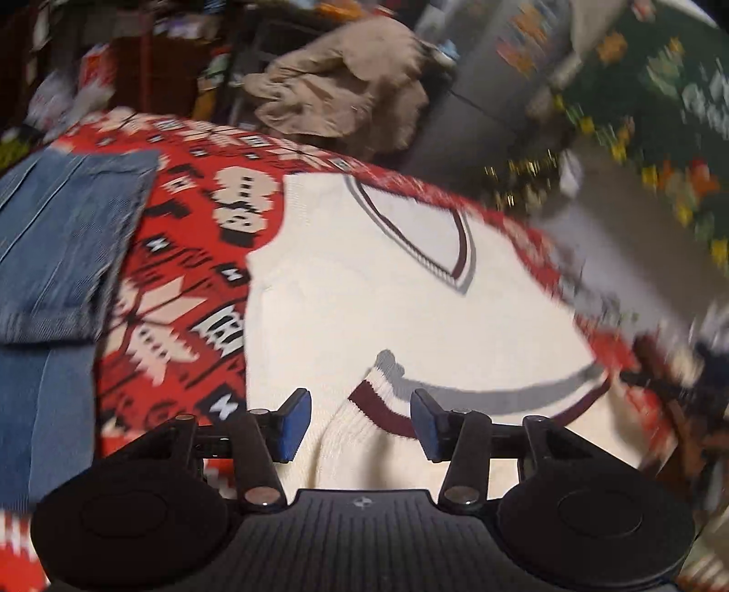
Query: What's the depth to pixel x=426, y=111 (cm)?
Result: About 137.4cm
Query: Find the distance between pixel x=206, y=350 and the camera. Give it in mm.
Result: About 189mm
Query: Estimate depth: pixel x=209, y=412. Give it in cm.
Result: About 16.6cm
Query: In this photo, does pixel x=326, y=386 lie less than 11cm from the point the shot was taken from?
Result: No
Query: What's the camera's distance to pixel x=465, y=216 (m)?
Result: About 0.506m
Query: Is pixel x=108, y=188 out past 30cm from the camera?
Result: No
